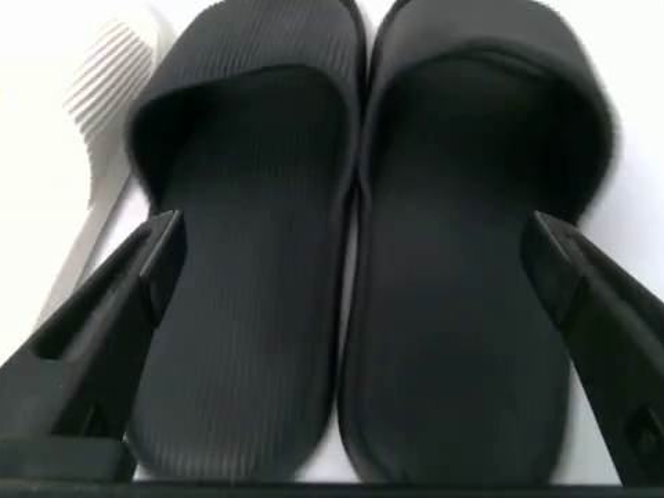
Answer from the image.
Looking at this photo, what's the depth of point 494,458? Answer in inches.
Approximately 6.9 inches
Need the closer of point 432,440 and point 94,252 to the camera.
Point 432,440
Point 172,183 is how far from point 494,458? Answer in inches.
Approximately 7.3 inches
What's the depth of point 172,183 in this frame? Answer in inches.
Approximately 8.7 inches
